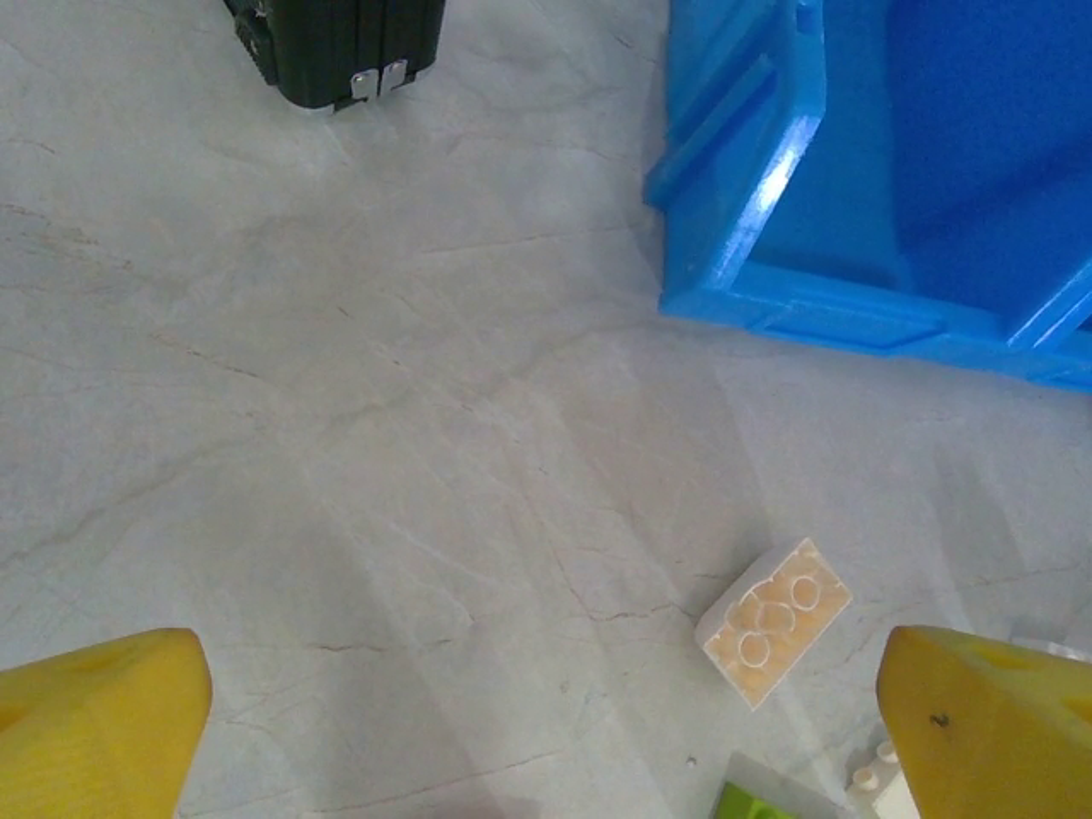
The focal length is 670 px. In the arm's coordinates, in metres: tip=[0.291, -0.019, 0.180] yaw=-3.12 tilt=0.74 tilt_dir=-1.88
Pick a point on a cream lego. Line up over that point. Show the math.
Cream lego: pixel (773, 621)
Going straight down, the gripper lands at: (410, 609)
Gap right in the image ≈ 0.139 m
Gap up in the image ≈ -0.006 m
Image right, in the arm's axes = (cos(yaw), sin(yaw)) = (cos(-3.12), sin(-3.12)) = (-1.000, -0.022)
Image up, in the arm's axes = (-sin(yaw), cos(yaw)) = (0.022, -1.000)
Move = gap right × image right + gap up × image up = 0.139 × (-1.000, -0.022) + (-0.006) × (0.022, -1.000) = (-0.139, 0.003) m
Target = tip + move = (0.291, -0.019) + (-0.139, 0.003) = (0.152, -0.016) m
Distance to move = √((-0.139)² + 0.003²) = 0.139 m
Already lined up (within 0.02 m)? 0.139 ≥ 0.02, so no
